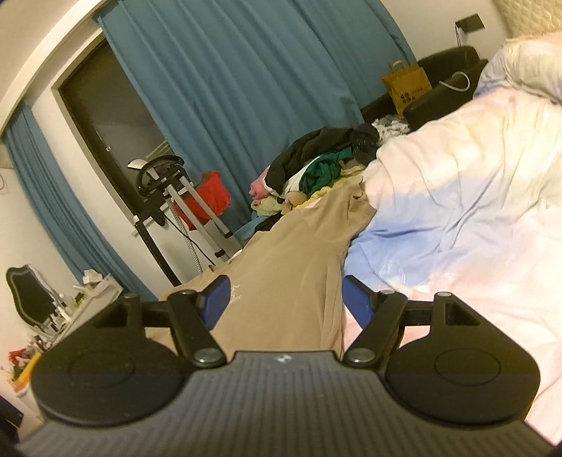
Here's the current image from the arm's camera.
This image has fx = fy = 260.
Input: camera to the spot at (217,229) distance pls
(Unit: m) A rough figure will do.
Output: The camera is separated from the spot at (217,229) by 1.4 m.
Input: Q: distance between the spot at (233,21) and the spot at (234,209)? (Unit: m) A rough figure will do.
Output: The 3D distance between the spot at (233,21) and the spot at (234,209) comes to 1.2 m.
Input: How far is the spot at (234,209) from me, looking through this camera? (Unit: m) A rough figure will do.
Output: Relative to the camera, the spot at (234,209) sits at a depth of 1.6 m.
